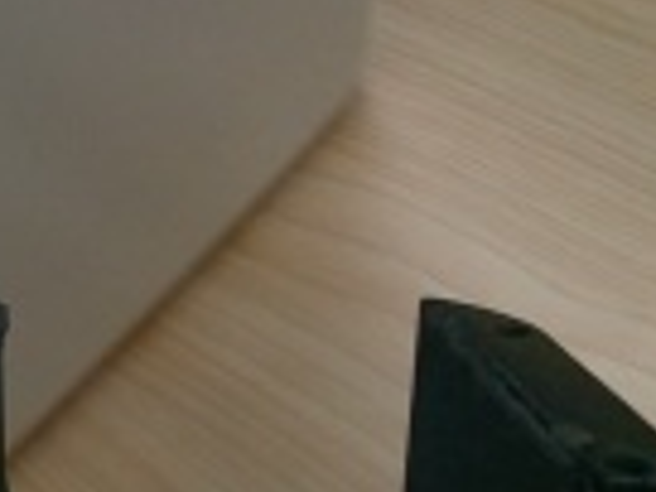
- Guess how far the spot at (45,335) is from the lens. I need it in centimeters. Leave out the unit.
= 21.3
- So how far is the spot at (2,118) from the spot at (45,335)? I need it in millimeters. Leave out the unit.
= 66
